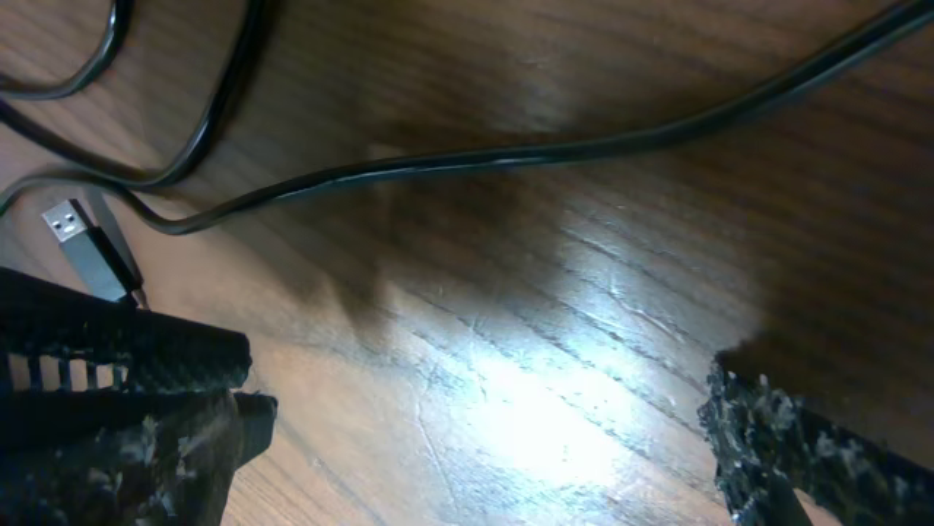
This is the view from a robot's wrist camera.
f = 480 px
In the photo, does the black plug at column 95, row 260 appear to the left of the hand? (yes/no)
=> Yes.
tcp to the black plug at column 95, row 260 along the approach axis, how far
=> 8.3 cm or so.
